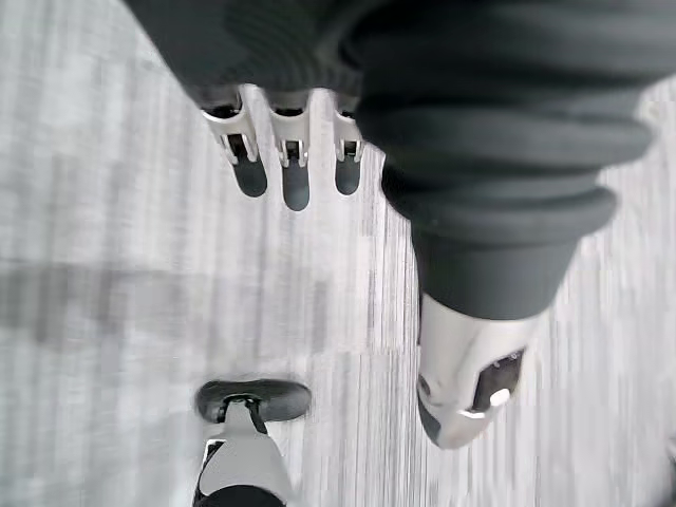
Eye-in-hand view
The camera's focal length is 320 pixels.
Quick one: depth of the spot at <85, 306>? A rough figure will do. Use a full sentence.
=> The picture puts the spot at <85, 306> at a depth of 492 mm.
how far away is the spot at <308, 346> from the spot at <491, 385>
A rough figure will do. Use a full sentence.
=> From the spot at <491, 385> to the spot at <308, 346> it is 557 mm.
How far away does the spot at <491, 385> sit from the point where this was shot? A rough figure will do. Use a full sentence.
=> Along the camera's viewing axis, the spot at <491, 385> is 78 mm out.
